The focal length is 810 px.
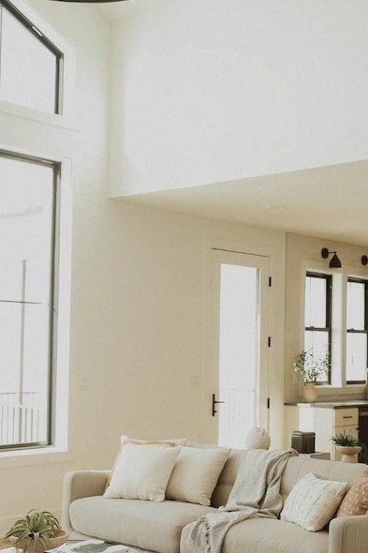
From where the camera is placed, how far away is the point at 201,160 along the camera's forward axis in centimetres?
595

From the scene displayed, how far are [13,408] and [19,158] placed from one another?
1.86 meters

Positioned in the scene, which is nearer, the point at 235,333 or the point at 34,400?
the point at 34,400

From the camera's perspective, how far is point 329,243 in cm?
876

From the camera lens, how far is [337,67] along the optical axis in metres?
5.13

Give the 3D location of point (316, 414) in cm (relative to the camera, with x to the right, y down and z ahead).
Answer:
(129, 134, 778)

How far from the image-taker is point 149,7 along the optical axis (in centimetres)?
649

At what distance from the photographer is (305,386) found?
8091 millimetres

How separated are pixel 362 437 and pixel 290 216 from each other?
2.83m

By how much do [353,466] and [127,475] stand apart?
138 cm

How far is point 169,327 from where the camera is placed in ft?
23.0

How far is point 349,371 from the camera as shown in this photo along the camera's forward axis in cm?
904

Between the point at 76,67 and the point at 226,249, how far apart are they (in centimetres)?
213

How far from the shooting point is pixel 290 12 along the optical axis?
17.8 ft

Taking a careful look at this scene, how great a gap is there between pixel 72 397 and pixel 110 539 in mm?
1819

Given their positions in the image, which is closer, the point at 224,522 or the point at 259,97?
the point at 224,522

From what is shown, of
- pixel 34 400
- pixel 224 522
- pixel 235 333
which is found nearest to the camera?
pixel 224 522

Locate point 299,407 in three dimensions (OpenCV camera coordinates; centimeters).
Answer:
(113, 129, 791)

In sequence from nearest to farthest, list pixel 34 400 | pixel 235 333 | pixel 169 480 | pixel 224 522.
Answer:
pixel 224 522 → pixel 169 480 → pixel 34 400 → pixel 235 333

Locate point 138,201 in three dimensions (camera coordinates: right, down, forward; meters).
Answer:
(-0.37, -0.61, 6.72)

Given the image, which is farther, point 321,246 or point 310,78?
point 321,246

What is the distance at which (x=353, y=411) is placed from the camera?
7.87m

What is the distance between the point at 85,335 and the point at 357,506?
303 centimetres
